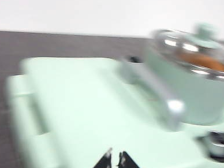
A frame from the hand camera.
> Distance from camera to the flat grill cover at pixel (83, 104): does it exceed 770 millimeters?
No.
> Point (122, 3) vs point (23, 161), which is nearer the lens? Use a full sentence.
Of the two, point (122, 3) and point (23, 161), the one nearest the camera is point (23, 161).
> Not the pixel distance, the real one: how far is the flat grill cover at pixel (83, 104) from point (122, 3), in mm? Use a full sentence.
In the real scene, the flat grill cover at pixel (83, 104) and point (122, 3) are separated by 533 millimeters, point to point.
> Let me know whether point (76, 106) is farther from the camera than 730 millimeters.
No.
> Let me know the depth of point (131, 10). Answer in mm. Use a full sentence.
The range from the camera to point (131, 10) is 815 millimeters.
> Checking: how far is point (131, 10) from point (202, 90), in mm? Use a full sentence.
As the crow flies, point (131, 10) to point (202, 90) is 508 millimeters.
